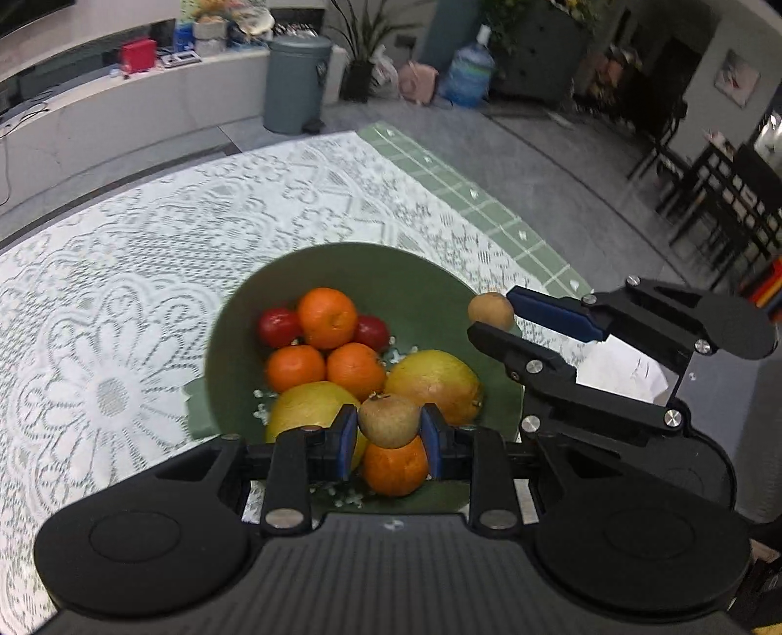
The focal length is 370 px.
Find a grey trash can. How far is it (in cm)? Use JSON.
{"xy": [297, 60], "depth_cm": 103.3}
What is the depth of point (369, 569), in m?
0.048
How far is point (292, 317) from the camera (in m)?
0.244
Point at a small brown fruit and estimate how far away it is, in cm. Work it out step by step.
Location: (386, 417)
Opposite edges: (389, 394), (389, 449)
Size in pixels = 449 - 394 = 55 px
Physical size ≈ 2.3 cm
Distance = focal length × physical size / size in pixels = 370 × 2.3 / 55 = 15.5 cm
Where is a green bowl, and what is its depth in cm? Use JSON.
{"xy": [422, 303], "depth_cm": 28.5}
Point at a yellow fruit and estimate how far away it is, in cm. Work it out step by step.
Location: (438, 378)
Opposite edges: (398, 363), (481, 405)
Size in pixels = √((481 - 398)² + (405 - 363)²) = 93 px
Physical size ≈ 6.4 cm
Distance = focal length × physical size / size in pixels = 370 × 6.4 / 93 = 25.5 cm
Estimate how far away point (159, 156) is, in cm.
105.3
